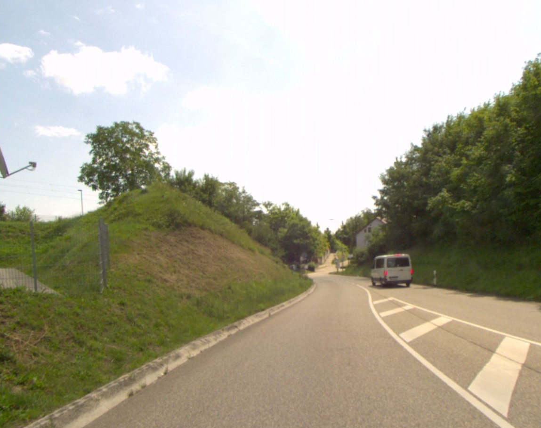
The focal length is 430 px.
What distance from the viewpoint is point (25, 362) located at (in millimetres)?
5570

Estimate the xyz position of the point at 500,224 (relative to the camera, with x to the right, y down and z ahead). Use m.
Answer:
(13.72, 0.64, 24.97)

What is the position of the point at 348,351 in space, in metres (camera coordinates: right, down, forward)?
(1.66, 2.92, 8.67)

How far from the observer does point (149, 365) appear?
6.93 metres

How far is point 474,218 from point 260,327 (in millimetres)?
19428

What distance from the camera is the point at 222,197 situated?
63548 mm

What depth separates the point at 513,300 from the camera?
18.5 metres

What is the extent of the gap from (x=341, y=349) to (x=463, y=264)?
2309 centimetres

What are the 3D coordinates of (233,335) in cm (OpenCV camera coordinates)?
(-95, 322, 1106)

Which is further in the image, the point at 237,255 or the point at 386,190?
the point at 386,190

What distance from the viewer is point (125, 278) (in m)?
11.9

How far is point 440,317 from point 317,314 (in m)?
4.38

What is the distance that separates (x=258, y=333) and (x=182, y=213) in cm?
1125

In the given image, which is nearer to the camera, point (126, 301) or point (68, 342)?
point (68, 342)

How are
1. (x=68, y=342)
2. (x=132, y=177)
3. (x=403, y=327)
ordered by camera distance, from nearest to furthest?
1. (x=68, y=342)
2. (x=403, y=327)
3. (x=132, y=177)

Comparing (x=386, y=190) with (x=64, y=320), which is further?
(x=386, y=190)

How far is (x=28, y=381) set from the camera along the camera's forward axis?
5.18 meters

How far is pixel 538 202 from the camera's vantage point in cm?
2043

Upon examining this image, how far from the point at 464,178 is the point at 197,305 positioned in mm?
23539

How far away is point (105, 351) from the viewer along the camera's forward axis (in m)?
6.86

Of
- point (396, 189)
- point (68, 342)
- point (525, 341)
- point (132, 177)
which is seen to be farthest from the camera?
point (396, 189)

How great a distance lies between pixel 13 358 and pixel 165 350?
2.89m

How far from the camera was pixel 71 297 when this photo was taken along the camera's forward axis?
360 inches
